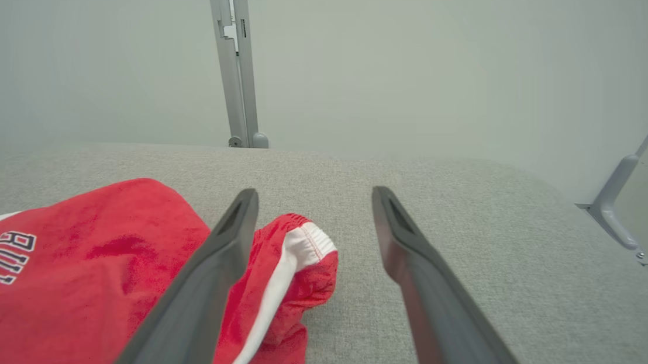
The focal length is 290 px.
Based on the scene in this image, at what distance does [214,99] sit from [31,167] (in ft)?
1.28

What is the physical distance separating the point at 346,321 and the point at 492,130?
0.67m

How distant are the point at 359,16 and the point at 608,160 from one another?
0.71 meters

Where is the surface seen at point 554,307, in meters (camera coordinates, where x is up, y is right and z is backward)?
(-0.091, 0.168, -0.218)

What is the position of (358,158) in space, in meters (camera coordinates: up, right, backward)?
(0.031, 0.046, -0.389)

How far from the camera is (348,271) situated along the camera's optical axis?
0.23m

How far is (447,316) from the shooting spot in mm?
64

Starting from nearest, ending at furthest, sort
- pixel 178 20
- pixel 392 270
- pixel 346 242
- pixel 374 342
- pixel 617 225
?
1. pixel 392 270
2. pixel 374 342
3. pixel 346 242
4. pixel 178 20
5. pixel 617 225

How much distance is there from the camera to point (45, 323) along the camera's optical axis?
5.03 inches

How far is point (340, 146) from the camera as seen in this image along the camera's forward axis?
736mm

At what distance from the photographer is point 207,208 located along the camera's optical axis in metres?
0.28

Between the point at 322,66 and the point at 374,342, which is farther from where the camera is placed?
the point at 322,66

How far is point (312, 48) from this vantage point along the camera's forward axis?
60.6 centimetres

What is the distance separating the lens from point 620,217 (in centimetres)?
77.4

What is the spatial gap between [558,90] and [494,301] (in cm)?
64.4

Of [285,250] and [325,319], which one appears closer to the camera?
[285,250]

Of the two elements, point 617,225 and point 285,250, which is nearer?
point 285,250

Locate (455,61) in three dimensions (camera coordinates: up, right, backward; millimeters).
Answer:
(254, 278, -615)

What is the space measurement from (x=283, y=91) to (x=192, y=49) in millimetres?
215

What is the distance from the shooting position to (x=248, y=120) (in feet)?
2.30

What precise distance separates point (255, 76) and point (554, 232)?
594 mm

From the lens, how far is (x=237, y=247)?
0.08 meters

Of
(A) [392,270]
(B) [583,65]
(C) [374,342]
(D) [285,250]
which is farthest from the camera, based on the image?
(B) [583,65]
